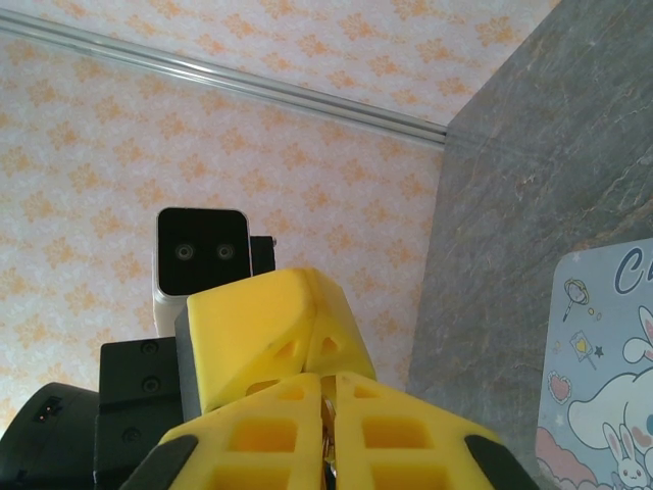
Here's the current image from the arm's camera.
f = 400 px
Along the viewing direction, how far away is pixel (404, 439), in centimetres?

7.2 cm

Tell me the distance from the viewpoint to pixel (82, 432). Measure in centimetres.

18.5 cm

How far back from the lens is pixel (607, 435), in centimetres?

18.6 cm

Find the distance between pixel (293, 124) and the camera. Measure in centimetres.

80.9 cm

